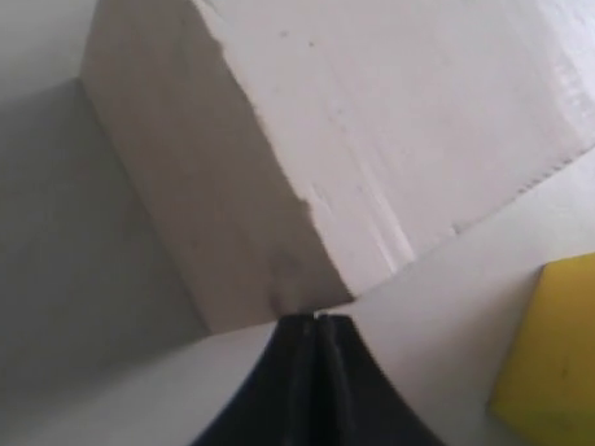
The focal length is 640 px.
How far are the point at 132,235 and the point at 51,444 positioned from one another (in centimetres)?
5.2

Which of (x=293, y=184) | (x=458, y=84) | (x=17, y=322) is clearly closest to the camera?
(x=293, y=184)

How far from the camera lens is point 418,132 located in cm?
11.6

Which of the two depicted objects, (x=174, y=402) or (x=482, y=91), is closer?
(x=482, y=91)

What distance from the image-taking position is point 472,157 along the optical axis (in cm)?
12.0

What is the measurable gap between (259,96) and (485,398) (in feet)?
0.47

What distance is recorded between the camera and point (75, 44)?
175mm

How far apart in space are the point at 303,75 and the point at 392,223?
0.097ft

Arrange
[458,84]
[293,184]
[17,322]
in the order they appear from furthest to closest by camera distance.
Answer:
1. [17,322]
2. [458,84]
3. [293,184]

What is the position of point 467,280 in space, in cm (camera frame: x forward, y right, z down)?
(21.3, 5.7, 1.9)

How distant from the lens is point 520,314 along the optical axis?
219 mm

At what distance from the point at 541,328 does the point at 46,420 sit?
0.15 metres

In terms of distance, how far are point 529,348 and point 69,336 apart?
139 millimetres

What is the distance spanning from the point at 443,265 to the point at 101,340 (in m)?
0.11

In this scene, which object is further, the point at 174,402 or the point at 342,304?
the point at 174,402

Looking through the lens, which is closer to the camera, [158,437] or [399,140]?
[399,140]

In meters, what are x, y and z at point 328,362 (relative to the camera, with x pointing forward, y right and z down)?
(0.097, 0.005, 0.021)

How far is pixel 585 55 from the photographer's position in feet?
0.88

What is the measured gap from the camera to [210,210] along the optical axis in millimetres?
134

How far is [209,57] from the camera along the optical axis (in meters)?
0.11

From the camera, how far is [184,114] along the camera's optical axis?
0.412 feet

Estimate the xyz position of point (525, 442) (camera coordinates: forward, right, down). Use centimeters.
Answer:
(20.8, 7.3, 7.0)

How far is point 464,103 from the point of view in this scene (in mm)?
123
